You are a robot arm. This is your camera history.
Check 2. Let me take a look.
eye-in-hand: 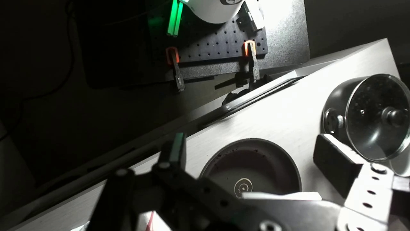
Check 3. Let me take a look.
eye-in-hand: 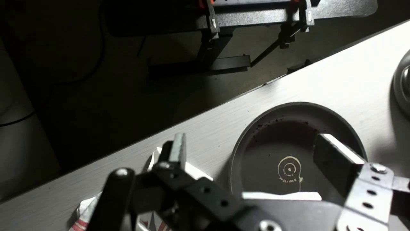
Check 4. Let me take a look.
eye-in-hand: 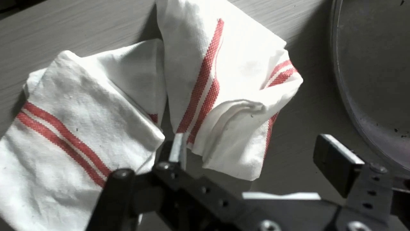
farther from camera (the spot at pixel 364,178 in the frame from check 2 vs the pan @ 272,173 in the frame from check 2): the pan @ 272,173 in the frame from check 2
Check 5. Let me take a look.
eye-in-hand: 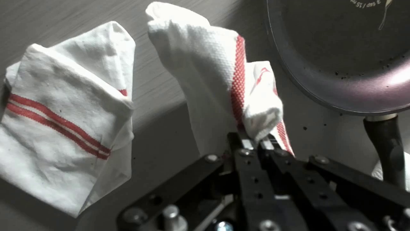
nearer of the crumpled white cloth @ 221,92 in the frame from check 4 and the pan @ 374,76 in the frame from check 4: the crumpled white cloth
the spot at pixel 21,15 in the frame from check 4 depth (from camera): 27.1 cm
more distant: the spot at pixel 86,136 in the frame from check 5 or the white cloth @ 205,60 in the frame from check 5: the spot at pixel 86,136 in the frame from check 5
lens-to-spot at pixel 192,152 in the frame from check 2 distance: 65.7 cm
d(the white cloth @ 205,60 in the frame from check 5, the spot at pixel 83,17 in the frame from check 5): 21.9 cm
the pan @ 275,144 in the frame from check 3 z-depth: 54.0 cm
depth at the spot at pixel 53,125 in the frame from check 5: 30.7 cm
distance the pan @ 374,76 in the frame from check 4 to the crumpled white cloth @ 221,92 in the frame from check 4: 19.0 cm
